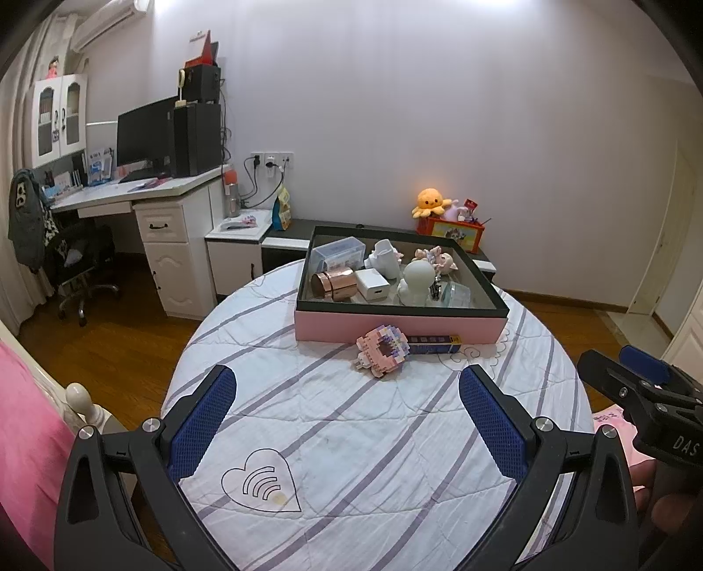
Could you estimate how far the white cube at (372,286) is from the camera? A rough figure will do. 396 millimetres.
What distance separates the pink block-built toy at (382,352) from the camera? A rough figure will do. 297 millimetres.
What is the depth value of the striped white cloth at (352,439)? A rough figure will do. 224 millimetres.
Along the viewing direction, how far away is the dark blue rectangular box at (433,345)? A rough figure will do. 319 millimetres.
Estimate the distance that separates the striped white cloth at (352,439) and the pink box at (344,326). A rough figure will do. 135 millimetres.
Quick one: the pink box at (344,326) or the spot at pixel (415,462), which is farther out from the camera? The pink box at (344,326).
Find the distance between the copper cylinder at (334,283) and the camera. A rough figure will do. 363 millimetres.
